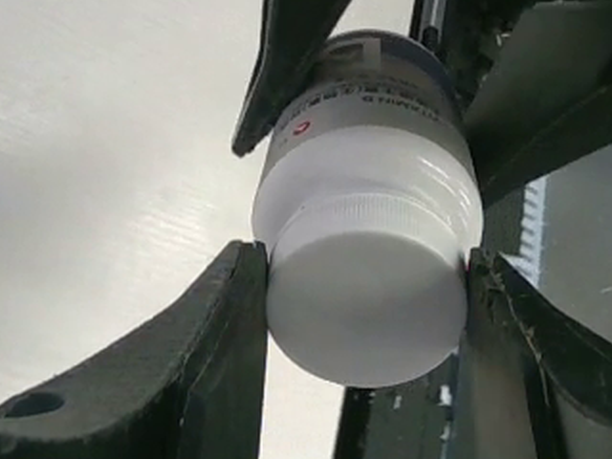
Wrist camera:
Before the grasp: does the round container at (368, 218) fit within a 1 inch grip aperture? Reply YES or NO.
Answer:
NO
Estimate the camera's range to the white cap at (368, 291). A rough figure will do. Reply in plain English.
Answer:
Close to 5 inches.
What's the z-distance of the round container at (368, 218) from the camera? A rough figure will do. Reply in plain English.
Answer:
5 inches or so.
